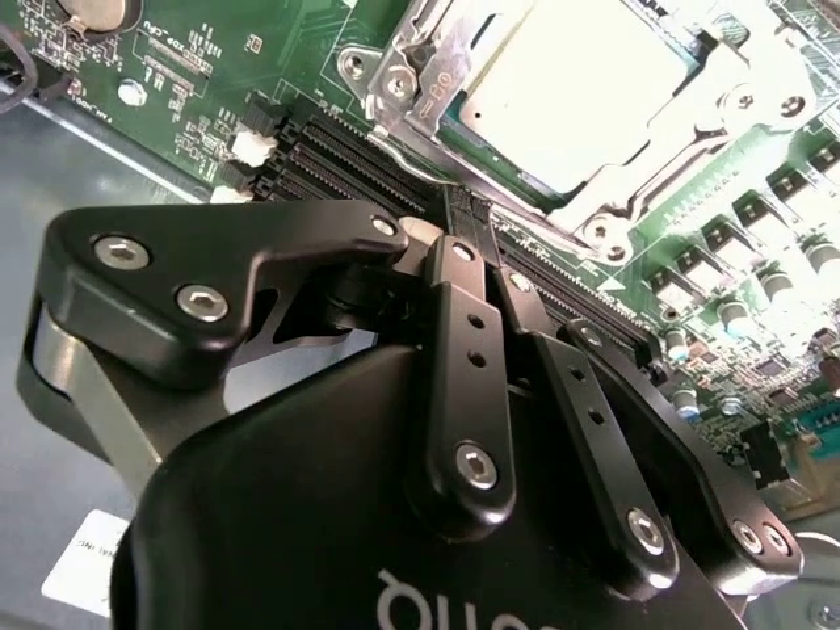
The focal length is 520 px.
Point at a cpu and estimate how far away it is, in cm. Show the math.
Location: (578, 87)
Endpoints: (511, 39), (643, 140)
Size in pixels = √((643 - 511)² + (140 - 39)²) = 166 px
True size ≈ 4.3 cm
Depth = focal length × true size / size in pixels = 520 × 4.3 / 166 = 13.5 cm
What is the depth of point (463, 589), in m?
0.061
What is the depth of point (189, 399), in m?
0.073
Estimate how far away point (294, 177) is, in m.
0.160
